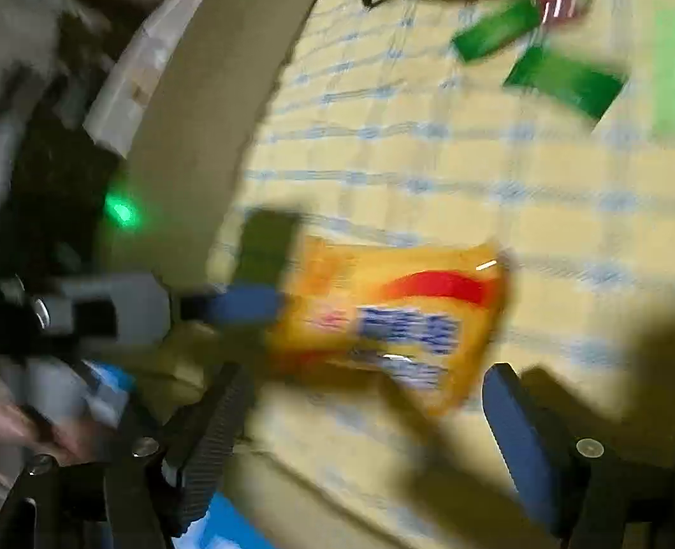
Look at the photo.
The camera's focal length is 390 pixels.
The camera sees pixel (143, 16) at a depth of 53 inches.
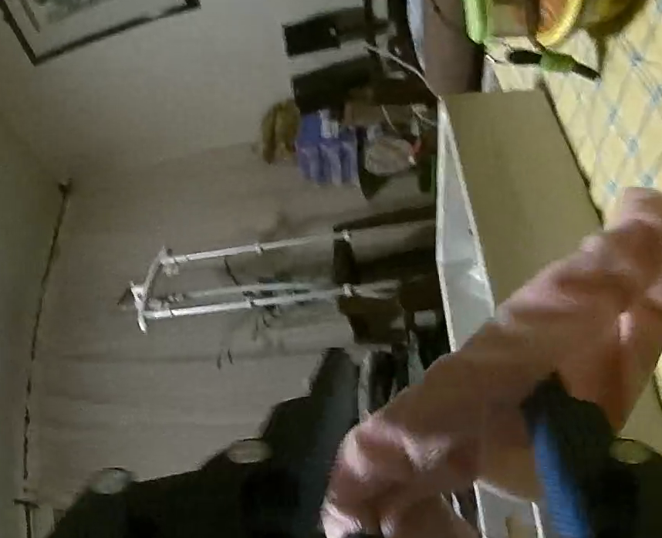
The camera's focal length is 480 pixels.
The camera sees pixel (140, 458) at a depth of 76 inches.
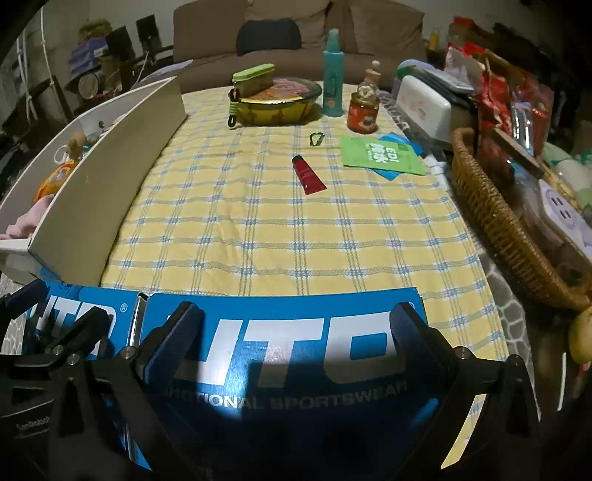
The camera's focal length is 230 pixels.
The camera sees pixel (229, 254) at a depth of 8 inches.
